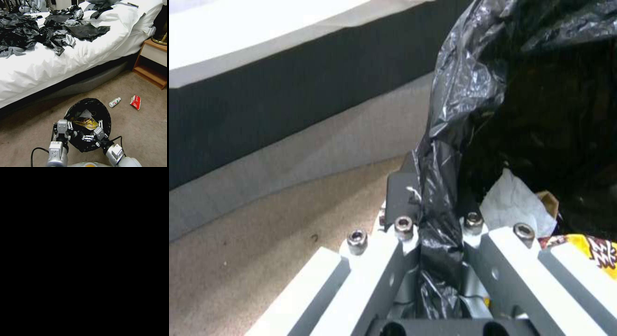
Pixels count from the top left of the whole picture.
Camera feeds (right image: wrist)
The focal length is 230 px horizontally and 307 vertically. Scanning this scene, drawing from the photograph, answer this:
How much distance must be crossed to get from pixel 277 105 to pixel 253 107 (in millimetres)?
33

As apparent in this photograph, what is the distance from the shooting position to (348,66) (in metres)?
0.39

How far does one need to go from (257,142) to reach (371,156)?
10.23 inches

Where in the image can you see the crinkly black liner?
[441,187]

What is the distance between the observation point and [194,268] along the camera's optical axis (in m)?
0.46

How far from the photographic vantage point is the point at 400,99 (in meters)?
0.50

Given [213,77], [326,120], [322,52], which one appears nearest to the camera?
[213,77]

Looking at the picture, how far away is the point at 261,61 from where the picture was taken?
30.4 cm

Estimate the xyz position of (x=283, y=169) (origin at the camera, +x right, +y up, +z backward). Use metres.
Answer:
(-0.245, 0.004, -0.505)

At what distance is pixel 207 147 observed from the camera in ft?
1.09

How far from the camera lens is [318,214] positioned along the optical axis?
1.715 feet

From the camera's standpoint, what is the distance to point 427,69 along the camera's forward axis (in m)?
0.50

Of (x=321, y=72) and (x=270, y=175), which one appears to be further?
(x=270, y=175)

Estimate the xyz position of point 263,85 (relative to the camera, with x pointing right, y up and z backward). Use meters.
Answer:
(-0.186, 0.092, -0.324)

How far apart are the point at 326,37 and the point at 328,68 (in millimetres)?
41

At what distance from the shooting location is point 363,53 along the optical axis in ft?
1.30

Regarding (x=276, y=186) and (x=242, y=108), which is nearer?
(x=242, y=108)

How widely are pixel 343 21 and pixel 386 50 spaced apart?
11.3 centimetres
